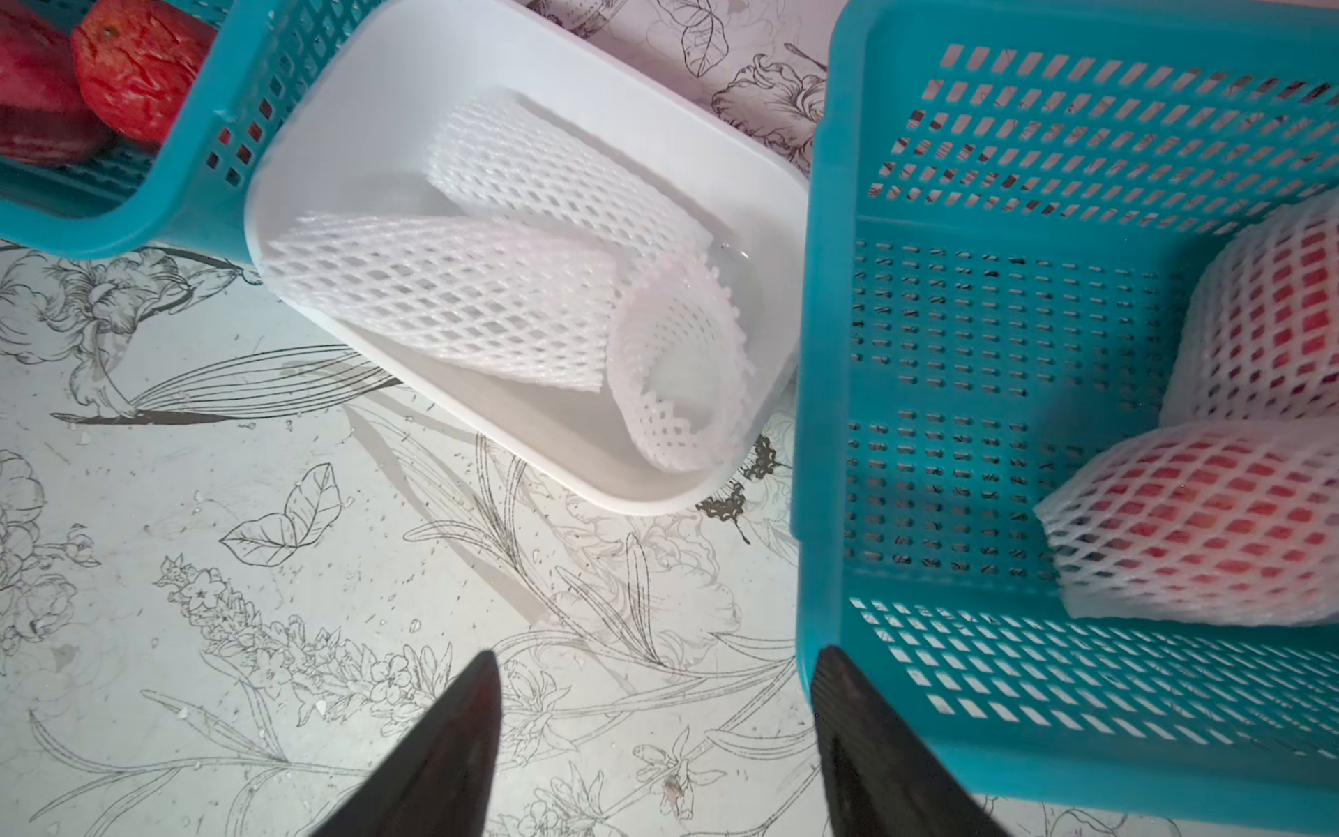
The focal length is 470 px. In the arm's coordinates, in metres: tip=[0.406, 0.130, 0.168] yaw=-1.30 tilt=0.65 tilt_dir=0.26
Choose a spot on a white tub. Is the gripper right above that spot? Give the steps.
White tub: at (768, 187)
Spot straight below the gripper: (657, 574)
Error right in the image ≈ 0.049 m
Error up in the image ≈ 0.169 m
Image right, in the arm's axes = (cos(yaw), sin(yaw)) = (cos(-1.30), sin(-1.30)) = (0.267, -0.964)
Image up, in the arm's axes = (-sin(yaw), cos(yaw)) = (0.964, 0.267)
Move = error right * image right + error up * image up = 0.049 * (0.267, -0.964) + 0.169 * (0.964, 0.267) = (0.176, -0.002) m
Goal = tip + move = (0.406, 0.130) + (0.176, -0.002) = (0.582, 0.128) m
Length of the move = sqrt(0.176^2 + (-0.002)^2) = 0.176 m
Lined up (within 0.02 m)? 0.176 >= 0.02, so no
